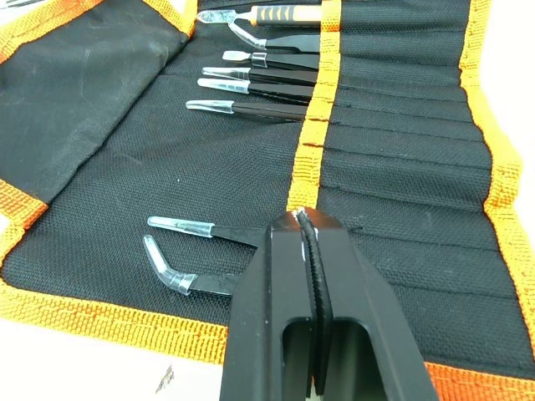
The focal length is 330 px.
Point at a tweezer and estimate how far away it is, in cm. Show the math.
Position in the image: (303, 43)
Endpoints: (236, 34), (320, 46)
Apparent span = sqrt((320 - 236)^2 + (46 - 34)^2) = 85 px
Actual span ≈ 4.9 cm
Depth = focal length * actual span / apparent span = 330 * 4.9 / 85 = 19.0 cm
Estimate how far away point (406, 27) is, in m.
0.170
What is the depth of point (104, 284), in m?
0.102
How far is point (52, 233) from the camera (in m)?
0.115
